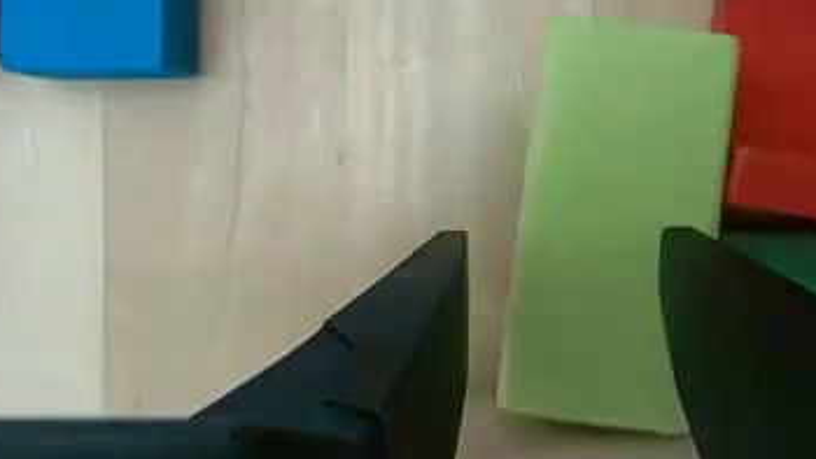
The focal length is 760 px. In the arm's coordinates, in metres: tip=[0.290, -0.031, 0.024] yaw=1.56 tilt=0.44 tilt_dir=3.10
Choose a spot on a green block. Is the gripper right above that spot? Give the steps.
Green block: at (630, 140)
Going straight down, the gripper lands at: (560, 274)
Offset right in the image ≈ 0.011 m
Offset up in the image ≈ 0.020 m
Image right, in the arm's axes = (cos(yaw), sin(yaw)) = (cos(1.56), sin(1.56)) = (0.011, 1.000)
Image up, in the arm's axes = (-sin(yaw), cos(yaw)) = (-1.000, 0.011)
Move = offset right × image right + offset up × image up = 0.011 × (0.011, 1.000) + 0.020 × (-1.000, 0.011) = (-0.020, 0.011) m
New position = tip + move = (0.290, -0.031) + (-0.020, 0.011) = (0.270, -0.020) m
Length of the move = √((-0.020)² + 0.011²) = 0.023 m
Lined up (within 0.02 m)? 0.023 ≥ 0.02, so no
